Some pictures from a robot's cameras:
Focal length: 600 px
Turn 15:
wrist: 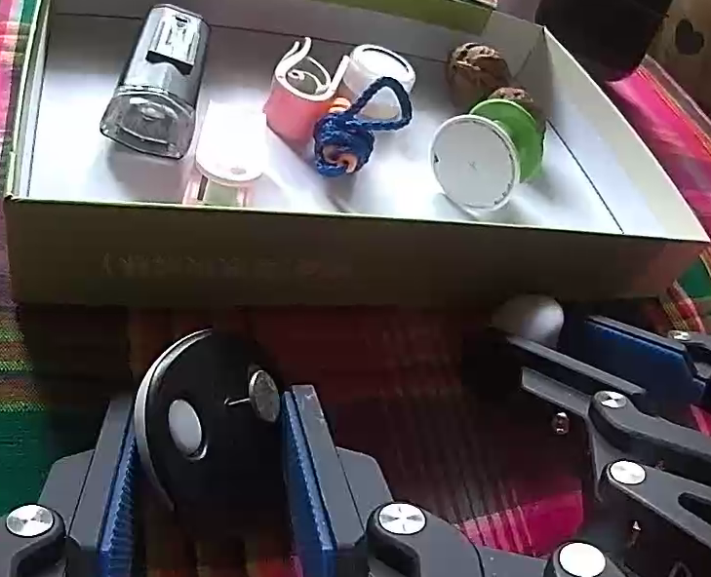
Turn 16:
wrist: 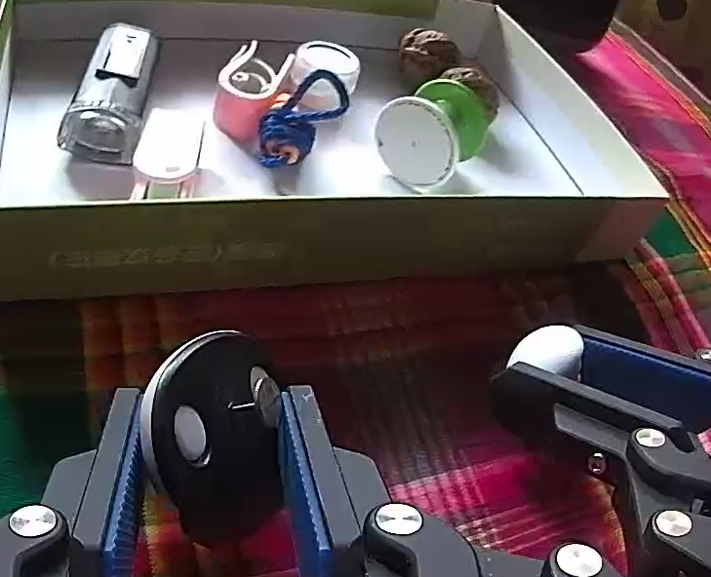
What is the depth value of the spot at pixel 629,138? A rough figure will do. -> Roughly 318 millimetres.
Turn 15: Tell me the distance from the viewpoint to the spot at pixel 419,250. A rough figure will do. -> Roughly 148 millimetres.
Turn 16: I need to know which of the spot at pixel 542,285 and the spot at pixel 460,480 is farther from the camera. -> The spot at pixel 542,285.
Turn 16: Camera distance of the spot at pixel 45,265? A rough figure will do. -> Roughly 133 millimetres.
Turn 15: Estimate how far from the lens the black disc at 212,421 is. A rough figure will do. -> Roughly 106 millimetres.
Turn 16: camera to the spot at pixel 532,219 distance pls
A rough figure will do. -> Roughly 184 millimetres.
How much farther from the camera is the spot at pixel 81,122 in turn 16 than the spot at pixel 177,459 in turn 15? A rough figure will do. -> 69 millimetres.
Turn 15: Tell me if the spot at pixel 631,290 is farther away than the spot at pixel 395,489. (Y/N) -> Y.
